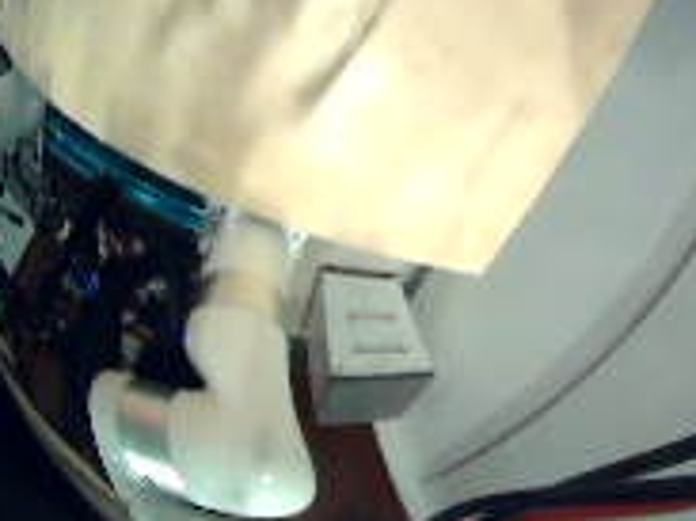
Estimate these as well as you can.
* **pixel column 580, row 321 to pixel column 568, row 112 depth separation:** 377 millimetres
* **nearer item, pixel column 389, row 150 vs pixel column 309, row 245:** Pixel column 389, row 150
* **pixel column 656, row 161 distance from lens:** 402 millimetres
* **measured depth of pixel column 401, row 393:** 1171 millimetres
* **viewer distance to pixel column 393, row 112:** 267 millimetres
